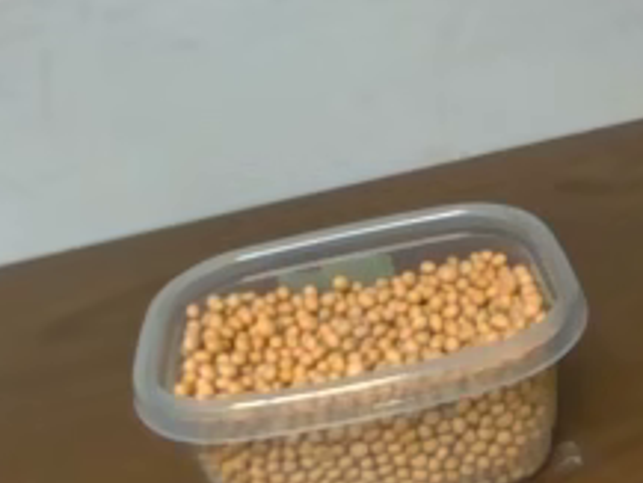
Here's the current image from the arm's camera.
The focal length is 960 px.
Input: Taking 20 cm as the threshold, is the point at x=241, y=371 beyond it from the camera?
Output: Yes
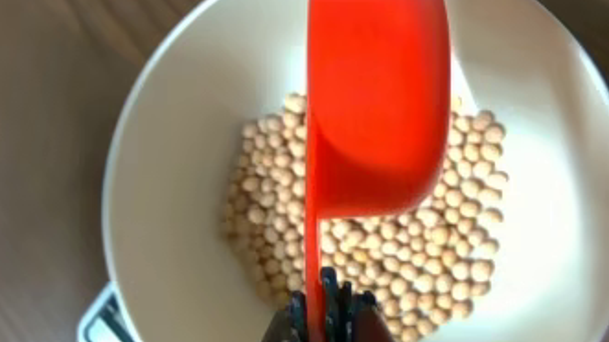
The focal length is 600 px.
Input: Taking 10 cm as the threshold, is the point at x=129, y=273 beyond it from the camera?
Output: Yes
